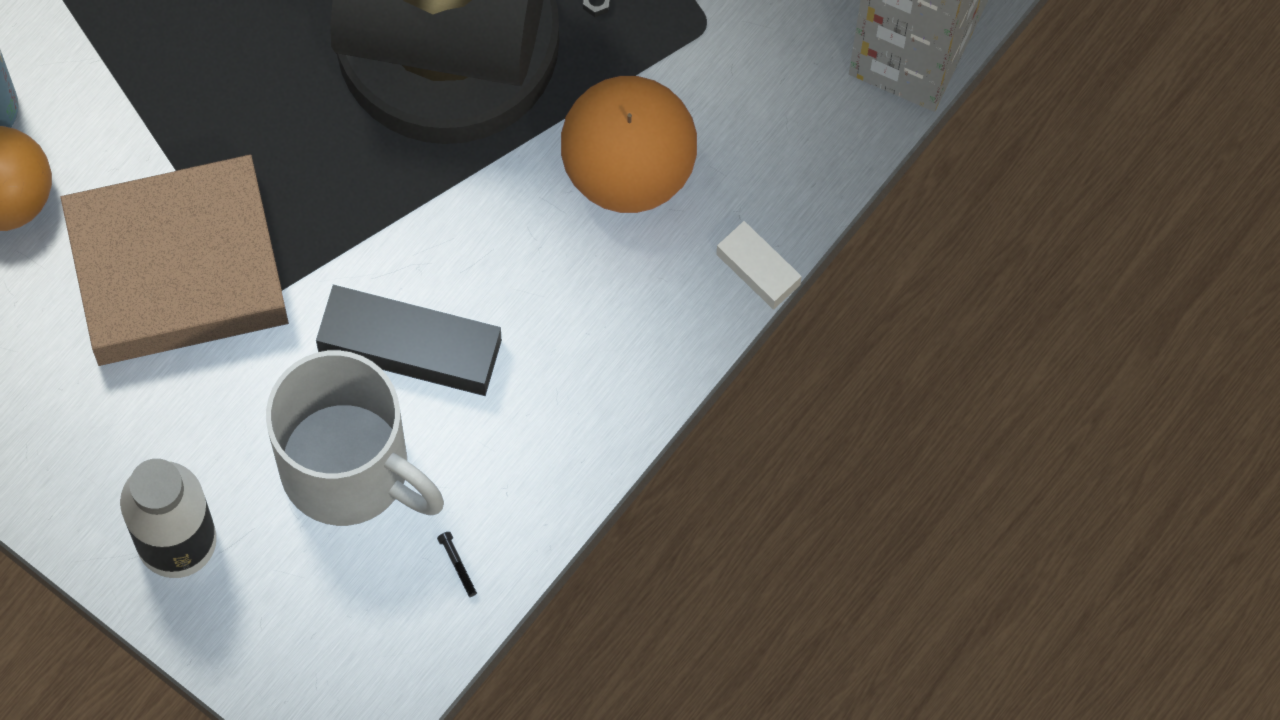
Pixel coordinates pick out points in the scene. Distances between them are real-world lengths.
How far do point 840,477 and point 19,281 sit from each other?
3.506 feet

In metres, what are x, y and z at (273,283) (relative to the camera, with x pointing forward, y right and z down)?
(2.422, -0.221, -0.046)

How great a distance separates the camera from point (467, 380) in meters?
2.418

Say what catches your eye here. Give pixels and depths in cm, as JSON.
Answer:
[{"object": "box", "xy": [174, 260], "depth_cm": 242.6}, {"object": "bottle", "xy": [168, 518], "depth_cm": 231.0}]

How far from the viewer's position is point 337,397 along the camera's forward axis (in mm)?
2417

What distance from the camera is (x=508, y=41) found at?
237.7cm

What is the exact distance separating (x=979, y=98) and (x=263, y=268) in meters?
1.181

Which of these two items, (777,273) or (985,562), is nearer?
(777,273)

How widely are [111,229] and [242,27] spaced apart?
0.167 metres

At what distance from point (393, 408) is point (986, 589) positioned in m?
1.078

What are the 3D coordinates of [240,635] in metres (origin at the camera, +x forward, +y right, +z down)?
(2.391, -0.238, 0.164)

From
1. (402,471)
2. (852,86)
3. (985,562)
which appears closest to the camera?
(402,471)

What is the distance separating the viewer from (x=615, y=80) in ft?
7.991

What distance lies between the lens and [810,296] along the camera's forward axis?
3.413 meters

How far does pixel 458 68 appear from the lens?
7.883 feet

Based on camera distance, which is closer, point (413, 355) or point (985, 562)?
point (413, 355)

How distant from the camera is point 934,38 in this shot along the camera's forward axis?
2.397m

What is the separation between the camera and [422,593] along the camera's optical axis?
2.400 metres
